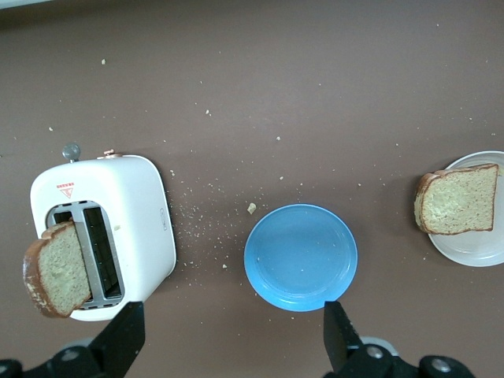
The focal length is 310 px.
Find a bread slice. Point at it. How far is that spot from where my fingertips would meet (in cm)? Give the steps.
Where the fingertips would meet: pixel (235, 307), depth ≈ 16.4 cm
Bread slice: pixel (455, 197), depth ≈ 48.7 cm
Forward = object depth − fingertip depth = 48.7 − 16.4 = 32.3 cm
Right of the fingertips ≈ 33.4 cm
Down from the fingertips ≈ -5.5 cm
Total distance = √(forward² + right² + down²) = √(32.3² + 33.4² + (-5.5)²) = 46.8 cm
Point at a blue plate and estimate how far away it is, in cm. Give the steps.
Position in the image: (300, 248)
Edges: (244, 257), (357, 257)
Size in pixels = 357 − 244 = 113 px
True size ≈ 19.7 cm
Depth = focal length × true size ÷ size in pixels = 310 × 19.7 ÷ 113 = 54.0 cm
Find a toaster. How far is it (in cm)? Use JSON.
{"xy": [111, 194], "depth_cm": 39.3}
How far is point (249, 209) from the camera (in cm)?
54.9
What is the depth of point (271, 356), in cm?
59.2
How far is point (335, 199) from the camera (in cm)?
53.8
